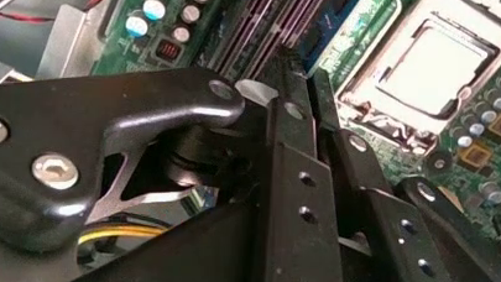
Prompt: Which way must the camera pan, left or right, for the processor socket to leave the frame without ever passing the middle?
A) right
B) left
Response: B) left

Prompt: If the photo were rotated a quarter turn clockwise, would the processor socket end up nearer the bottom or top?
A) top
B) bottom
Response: B) bottom

